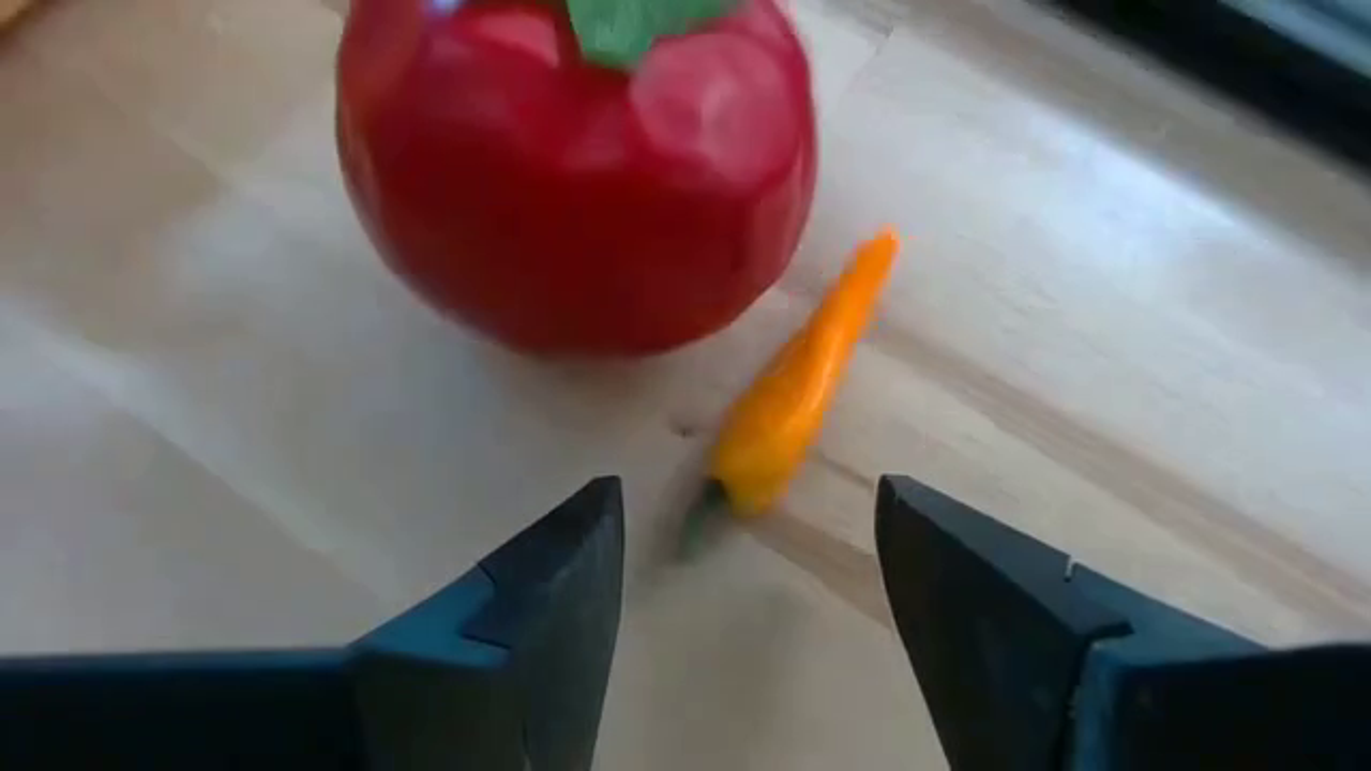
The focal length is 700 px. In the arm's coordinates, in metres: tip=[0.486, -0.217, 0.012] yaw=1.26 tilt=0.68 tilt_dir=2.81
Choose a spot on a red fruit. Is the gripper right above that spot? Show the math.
Red fruit: at (583, 193)
Going straight down, the gripper lands at: (759, 515)
Gap right in the picture ≈ -0.025 m
Gap up in the picture ≈ 0.029 m
Picture right, in the arm's axes = (cos(yaw), sin(yaw)) = (cos(1.26), sin(1.26)) = (0.306, 0.952)
Picture up, in the arm's axes = (-sin(yaw), cos(yaw)) = (-0.952, 0.306)
Move = gap right × picture right + gap up × picture up = -0.025 × (0.306, 0.952) + 0.029 × (-0.952, 0.306) = (-0.035, -0.015) m
New position = tip + move = (0.486, -0.217) + (-0.035, -0.015) = (0.451, -0.232) m
Distance to move = √((-0.035)² + (-0.015)²) = 0.038 m
Lined up (within 0.02 m)? 0.038 ≥ 0.02, so no
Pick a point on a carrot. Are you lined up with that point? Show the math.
Carrot: at (774, 420)
Going straight down, the gripper lands at: (759, 515)
Gap right in the picture ≈ 0.002 m
Gap up in the picture ≈ 0.014 m
Picture right, in the arm's axes = (cos(yaw), sin(yaw)) = (cos(1.26), sin(1.26)) = (0.306, 0.952)
Picture up, in the arm's axes = (-sin(yaw), cos(yaw)) = (-0.952, 0.306)
Move = gap right × picture right + gap up × picture up = 0.002 × (0.306, 0.952) + 0.014 × (-0.952, 0.306) = (-0.013, 0.006) m
New position = tip + move = (0.486, -0.217) + (-0.013, 0.006) = (0.473, -0.211) m
Distance to move = √((-0.013)² + 0.006²) = 0.014 m
Lined up (within 0.02 m)? 0.014 < 0.02, so yes
